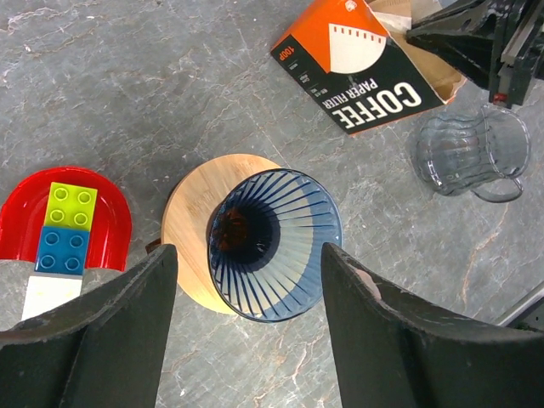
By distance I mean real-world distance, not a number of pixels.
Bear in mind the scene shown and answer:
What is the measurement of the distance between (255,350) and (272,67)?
30.0 cm

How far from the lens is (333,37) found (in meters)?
0.328

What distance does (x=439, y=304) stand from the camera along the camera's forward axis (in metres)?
0.505

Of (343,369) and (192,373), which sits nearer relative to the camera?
(343,369)

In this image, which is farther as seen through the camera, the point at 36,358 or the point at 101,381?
the point at 101,381

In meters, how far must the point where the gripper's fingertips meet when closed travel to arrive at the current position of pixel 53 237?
0.175

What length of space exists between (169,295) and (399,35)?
29.0 cm

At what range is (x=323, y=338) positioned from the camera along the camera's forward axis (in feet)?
1.375

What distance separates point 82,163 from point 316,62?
24.0 centimetres

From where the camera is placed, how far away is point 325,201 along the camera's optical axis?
24.5 cm

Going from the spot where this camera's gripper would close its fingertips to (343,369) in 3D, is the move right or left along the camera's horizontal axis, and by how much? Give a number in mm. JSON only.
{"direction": "right", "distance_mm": 32}

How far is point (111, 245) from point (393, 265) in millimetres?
335

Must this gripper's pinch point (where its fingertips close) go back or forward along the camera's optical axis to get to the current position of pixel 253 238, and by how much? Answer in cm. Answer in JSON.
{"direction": "forward", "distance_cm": 13.9}

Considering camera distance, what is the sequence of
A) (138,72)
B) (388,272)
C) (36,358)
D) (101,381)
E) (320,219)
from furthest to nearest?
1. (388,272)
2. (138,72)
3. (320,219)
4. (101,381)
5. (36,358)

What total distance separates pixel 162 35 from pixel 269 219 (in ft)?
0.683

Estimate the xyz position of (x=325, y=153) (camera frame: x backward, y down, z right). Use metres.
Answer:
(-0.424, -0.058, 0.061)

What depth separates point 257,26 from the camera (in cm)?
38.6

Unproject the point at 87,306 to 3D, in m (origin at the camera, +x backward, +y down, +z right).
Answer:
(-0.082, 0.024, -0.042)

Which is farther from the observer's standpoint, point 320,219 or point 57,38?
point 57,38

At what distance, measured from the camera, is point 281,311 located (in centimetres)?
24.0

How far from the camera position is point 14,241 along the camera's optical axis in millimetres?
268

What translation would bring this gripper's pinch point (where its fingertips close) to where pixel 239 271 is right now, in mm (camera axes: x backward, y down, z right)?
(-113, 29, -14)

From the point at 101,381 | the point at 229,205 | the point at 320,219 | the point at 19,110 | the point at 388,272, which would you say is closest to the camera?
the point at 101,381

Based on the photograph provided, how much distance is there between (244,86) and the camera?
37.9 centimetres

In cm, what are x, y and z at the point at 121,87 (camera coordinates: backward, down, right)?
(-32.4, -10.5, -13.6)

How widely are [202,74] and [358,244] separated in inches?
10.20

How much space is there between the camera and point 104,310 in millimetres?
79
